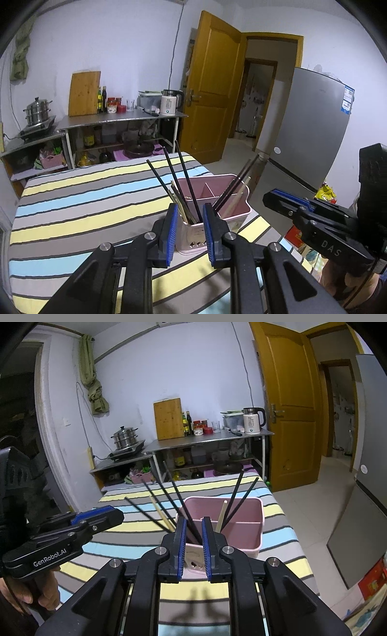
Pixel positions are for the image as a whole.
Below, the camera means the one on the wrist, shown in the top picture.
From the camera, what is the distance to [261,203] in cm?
120.9

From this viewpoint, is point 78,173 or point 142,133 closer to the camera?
point 78,173

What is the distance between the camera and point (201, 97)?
148.3 centimetres

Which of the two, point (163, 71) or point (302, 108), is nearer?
point (302, 108)

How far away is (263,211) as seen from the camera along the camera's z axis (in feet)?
3.98

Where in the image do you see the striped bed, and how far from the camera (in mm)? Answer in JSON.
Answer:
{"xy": [72, 193], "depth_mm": 354}

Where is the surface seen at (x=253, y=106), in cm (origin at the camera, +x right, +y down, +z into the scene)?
(169.3, -168.3, 352.6)

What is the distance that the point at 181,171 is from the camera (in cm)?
57.3

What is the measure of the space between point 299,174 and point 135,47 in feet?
6.22

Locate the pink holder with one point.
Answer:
[238, 213]

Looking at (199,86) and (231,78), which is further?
(231,78)

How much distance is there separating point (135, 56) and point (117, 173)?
55.02 inches

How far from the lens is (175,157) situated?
0.67 metres

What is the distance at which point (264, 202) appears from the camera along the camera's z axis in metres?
0.15

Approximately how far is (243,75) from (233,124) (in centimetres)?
124.2

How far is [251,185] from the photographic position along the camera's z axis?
73.10 inches

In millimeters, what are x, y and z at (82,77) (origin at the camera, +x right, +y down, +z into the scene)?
(-1039, -866, 918)

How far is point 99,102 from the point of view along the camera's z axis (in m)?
1.15

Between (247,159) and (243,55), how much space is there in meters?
1.76
